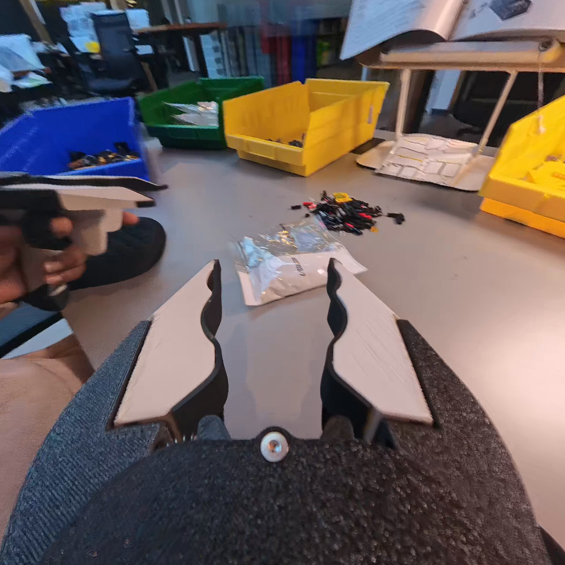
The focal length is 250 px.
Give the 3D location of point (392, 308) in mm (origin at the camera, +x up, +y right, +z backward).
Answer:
(-26, 108, -248)

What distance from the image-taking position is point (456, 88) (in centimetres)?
285.0

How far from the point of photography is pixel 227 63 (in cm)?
494.9

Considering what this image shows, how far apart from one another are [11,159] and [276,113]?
514mm

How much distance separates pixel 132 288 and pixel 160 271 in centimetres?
3.7

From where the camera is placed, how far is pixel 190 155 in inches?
23.21

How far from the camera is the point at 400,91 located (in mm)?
444

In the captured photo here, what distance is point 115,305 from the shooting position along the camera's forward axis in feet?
0.875

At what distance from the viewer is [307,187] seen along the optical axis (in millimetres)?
443

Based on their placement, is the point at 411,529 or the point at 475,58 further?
the point at 475,58

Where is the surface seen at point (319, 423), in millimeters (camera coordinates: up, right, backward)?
(-102, 26, -177)

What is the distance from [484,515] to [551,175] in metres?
0.585

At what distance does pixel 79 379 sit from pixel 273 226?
27.7cm

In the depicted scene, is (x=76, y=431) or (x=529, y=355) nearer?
(x=76, y=431)

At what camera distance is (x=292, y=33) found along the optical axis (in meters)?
3.913

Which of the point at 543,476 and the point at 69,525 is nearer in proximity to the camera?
the point at 69,525

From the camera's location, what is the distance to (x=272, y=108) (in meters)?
0.580

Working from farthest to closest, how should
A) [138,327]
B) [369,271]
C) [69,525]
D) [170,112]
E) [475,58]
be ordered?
[170,112] → [475,58] → [369,271] → [138,327] → [69,525]

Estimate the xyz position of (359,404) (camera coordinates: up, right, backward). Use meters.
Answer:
(-0.032, 0.020, -0.065)

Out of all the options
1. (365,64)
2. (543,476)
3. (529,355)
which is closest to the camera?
(543,476)

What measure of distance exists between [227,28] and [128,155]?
5886mm

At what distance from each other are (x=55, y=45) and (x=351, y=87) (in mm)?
7570

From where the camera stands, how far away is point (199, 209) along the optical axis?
0.408 metres
